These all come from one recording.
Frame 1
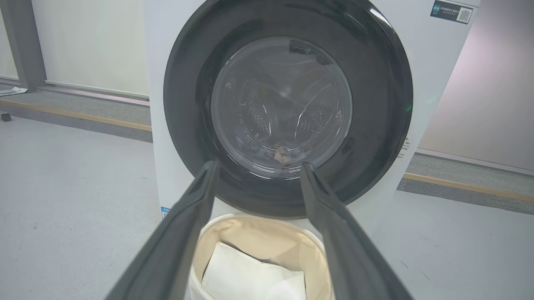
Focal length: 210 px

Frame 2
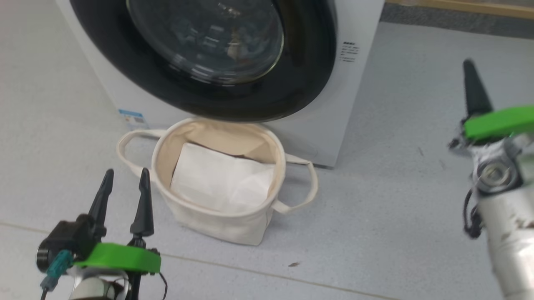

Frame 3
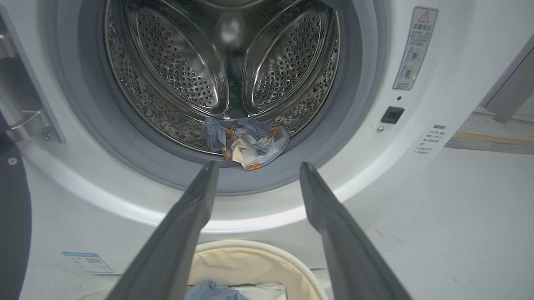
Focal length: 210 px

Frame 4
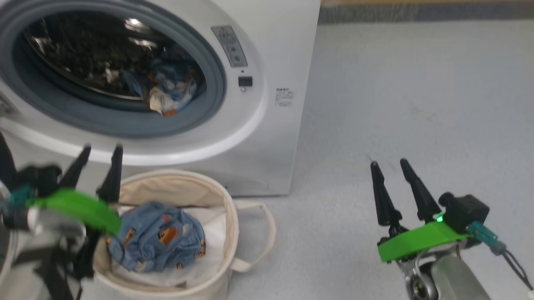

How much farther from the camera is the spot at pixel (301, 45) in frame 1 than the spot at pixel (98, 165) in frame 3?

116 millimetres

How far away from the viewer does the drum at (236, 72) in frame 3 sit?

around 541 millimetres

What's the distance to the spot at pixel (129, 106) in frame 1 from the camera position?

around 1423 millimetres

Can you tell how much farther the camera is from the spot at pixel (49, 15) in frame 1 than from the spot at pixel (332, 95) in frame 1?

around 881 millimetres

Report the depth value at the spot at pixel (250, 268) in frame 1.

around 535 millimetres

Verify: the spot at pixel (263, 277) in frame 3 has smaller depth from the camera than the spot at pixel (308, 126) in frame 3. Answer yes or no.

no

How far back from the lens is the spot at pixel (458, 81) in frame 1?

around 1141 millimetres

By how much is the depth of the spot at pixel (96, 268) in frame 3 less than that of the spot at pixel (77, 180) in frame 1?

470 millimetres

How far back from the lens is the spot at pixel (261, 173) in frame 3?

around 330 millimetres

